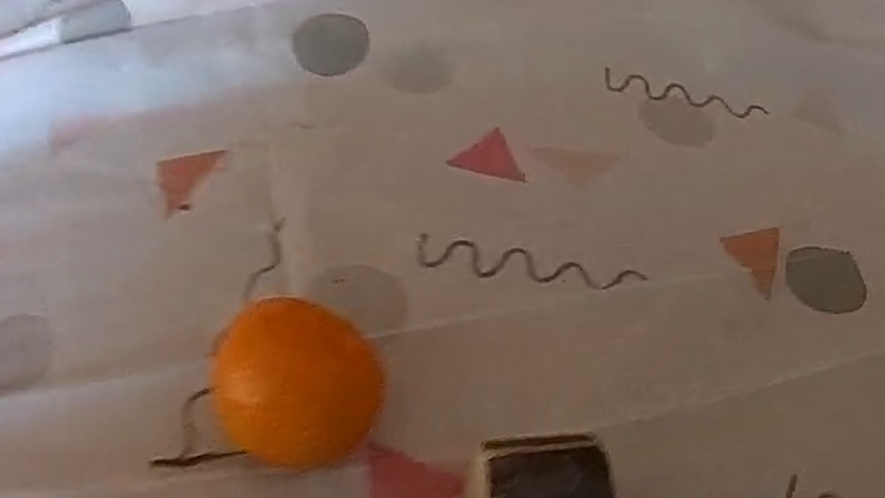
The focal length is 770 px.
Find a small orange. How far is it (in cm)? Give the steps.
Location: (295, 377)
Endpoints: (217, 346), (373, 424)
Span in pixels = √((373 - 217)² + (424 - 346)²) = 174 px
Actual span ≈ 3.9 cm
Depth = focal length · actual span / span in pixels = 770 · 3.9 / 174 = 17.3 cm
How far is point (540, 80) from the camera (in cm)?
28.3
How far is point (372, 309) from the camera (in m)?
0.212
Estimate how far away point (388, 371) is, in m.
0.200
